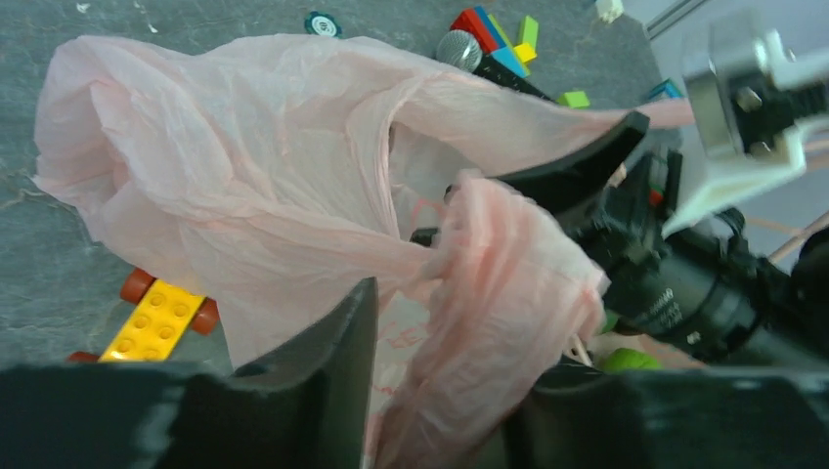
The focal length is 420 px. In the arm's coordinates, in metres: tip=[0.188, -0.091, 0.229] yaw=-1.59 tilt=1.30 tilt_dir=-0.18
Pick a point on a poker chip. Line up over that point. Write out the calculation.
Poker chip: at (321, 23)
Spot straight below the gripper: (279, 353)
Gap right in the image: about 0.001 m
Gap up in the image: about 0.339 m
Image right, in the arm's axes = (cos(yaw), sin(yaw)) = (cos(-1.59), sin(-1.59)) = (-0.019, -1.000)
Image up, in the arm's axes = (-sin(yaw), cos(yaw)) = (1.000, -0.019)
Move = gap right * image right + gap up * image up = 0.001 * (-0.019, -1.000) + 0.339 * (1.000, -0.019) = (0.339, -0.007) m
New position = tip + move = (0.188, -0.091) + (0.339, -0.007) = (0.527, -0.098) m
Distance to move = sqrt(0.339^2 + (-0.007)^2) = 0.339 m
Already lined up (within 0.02 m)? 0.339 >= 0.02, so no
